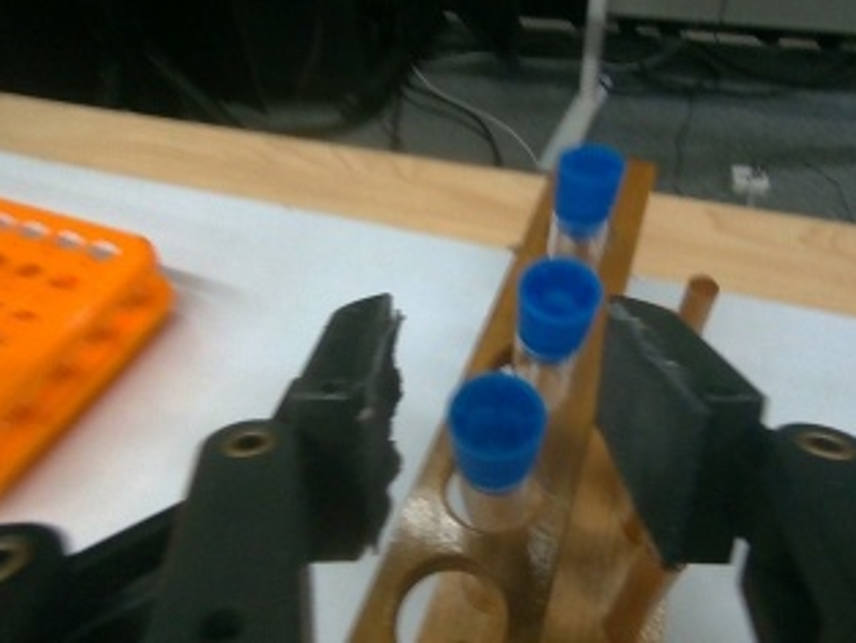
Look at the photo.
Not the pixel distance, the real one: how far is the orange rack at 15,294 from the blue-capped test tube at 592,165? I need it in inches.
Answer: 9.3 in
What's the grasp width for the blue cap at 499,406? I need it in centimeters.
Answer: 1.5 cm
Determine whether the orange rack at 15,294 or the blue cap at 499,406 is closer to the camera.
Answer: The blue cap
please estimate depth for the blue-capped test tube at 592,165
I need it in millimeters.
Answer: 144 mm
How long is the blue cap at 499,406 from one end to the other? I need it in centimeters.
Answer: 2.1 cm
